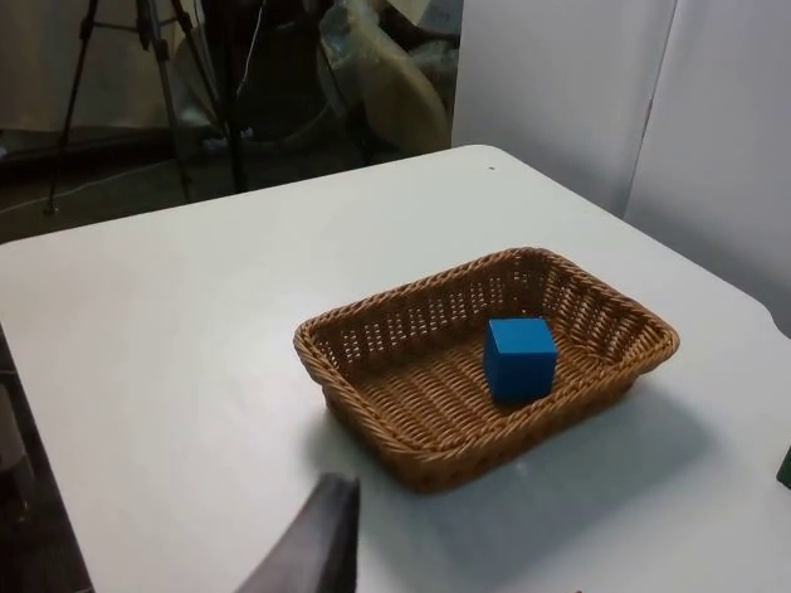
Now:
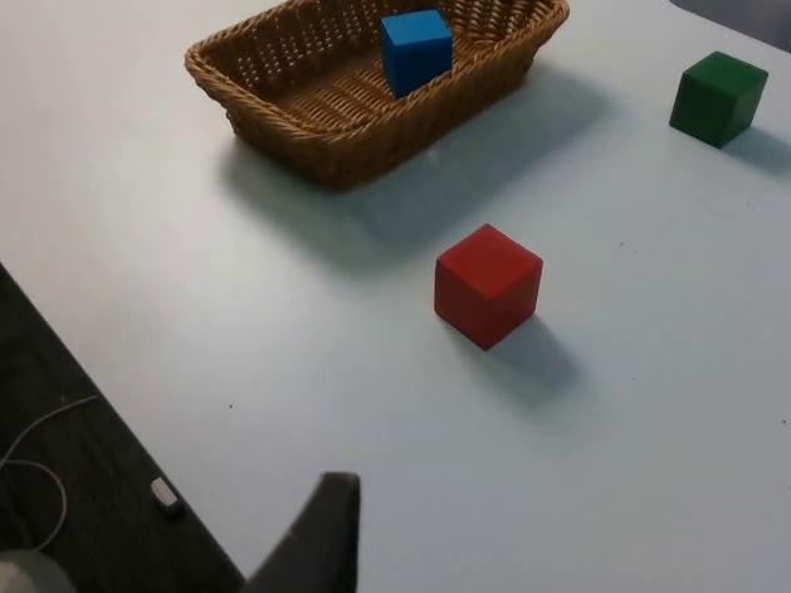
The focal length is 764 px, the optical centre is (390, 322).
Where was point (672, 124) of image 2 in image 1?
[781, 479]
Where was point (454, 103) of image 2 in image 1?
[552, 422]
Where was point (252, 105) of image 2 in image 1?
[350, 401]
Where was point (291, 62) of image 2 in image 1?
[393, 342]
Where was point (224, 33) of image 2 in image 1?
[336, 312]
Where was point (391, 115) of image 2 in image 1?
[489, 438]
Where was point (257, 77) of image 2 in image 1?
[358, 354]
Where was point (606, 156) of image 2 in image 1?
[707, 505]
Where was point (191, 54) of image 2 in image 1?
[301, 332]
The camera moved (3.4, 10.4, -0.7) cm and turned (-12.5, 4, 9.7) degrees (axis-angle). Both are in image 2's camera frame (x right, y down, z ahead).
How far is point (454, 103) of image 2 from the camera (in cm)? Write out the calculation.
Same point in image 1: (552, 422)
Lens distortion: small
With the camera's turn undone = (552, 422) rotated by (12.5, -4, -9.7) degrees = (497, 231)
Parallax in y = 231 - 103 = 128 px
Pixels from centre = 231 - 322 = -91 px
Depth = (focal length * move down - pixels from centre * move ahead) / parallax = (764 * 10.4 - (-91) * (-0.7)) / 128 = (7945.6 - 63.7) / 128 = 7881.9 / 128 = 61.6 cm
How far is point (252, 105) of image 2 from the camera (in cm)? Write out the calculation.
Same point in image 1: (350, 401)
Lens distortion: small
With the camera's turn undone = (350, 401) rotated by (12.5, -4, -9.7) degrees = (296, 245)
Parallax in y = 245 - 105 = 140 px
Pixels from centre = 245 - 322 = -77 px
Depth = (focal length * move down - pixels from centre * move ahead) / parallax = (764 * 10.4 - (-77) * (-0.7)) / 140 = (7945.6 - 53.9) / 140 = 7891.7 / 140 = 56.4 cm
